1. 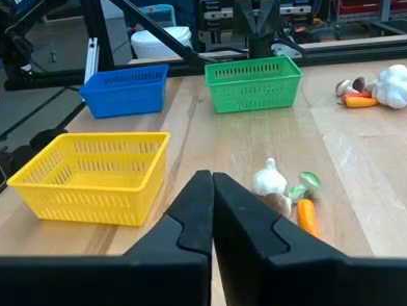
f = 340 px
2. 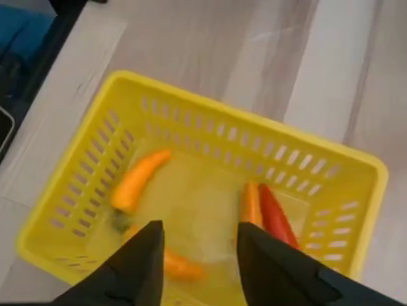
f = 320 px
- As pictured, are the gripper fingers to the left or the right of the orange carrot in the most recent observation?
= right
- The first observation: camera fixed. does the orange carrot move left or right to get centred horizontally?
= left
